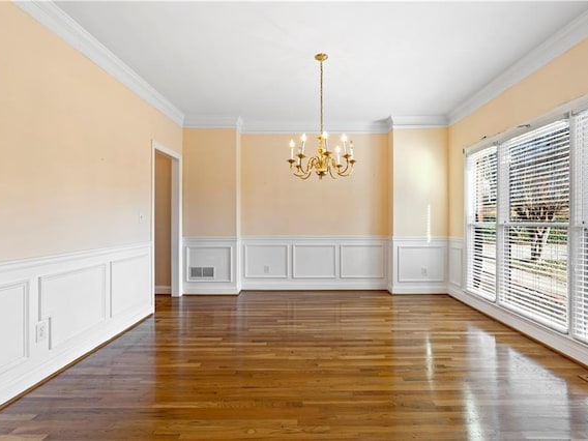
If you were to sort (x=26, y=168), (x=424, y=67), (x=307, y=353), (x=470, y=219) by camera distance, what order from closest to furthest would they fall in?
(x=26, y=168)
(x=307, y=353)
(x=424, y=67)
(x=470, y=219)

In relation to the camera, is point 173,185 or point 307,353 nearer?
point 307,353

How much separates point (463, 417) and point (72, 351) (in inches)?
121

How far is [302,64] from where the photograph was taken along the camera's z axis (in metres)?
3.56

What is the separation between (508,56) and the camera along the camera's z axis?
10.9 feet

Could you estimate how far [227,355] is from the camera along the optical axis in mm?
3030

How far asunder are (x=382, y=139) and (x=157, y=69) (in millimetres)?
3595

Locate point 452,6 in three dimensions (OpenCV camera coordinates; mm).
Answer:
(1239, -1664, 2574)

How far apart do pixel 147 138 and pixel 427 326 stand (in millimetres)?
4083

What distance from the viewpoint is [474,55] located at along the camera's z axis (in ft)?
10.9

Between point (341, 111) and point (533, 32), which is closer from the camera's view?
point (533, 32)

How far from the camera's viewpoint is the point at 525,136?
139 inches

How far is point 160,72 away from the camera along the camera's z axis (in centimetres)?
383

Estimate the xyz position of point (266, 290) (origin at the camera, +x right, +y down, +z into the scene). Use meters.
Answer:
(-0.46, 1.18, 5.70)

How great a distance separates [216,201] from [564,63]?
462 cm

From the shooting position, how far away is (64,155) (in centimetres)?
288

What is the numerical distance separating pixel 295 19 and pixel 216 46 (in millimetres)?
852

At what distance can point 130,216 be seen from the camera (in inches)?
155

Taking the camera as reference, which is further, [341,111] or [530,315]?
[341,111]

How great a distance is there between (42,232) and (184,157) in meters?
3.10

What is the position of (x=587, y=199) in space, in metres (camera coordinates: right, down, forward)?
(2.49, -0.18, 2.76)

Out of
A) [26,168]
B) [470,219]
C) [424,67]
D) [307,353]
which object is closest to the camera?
[26,168]

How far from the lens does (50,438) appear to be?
1.94m
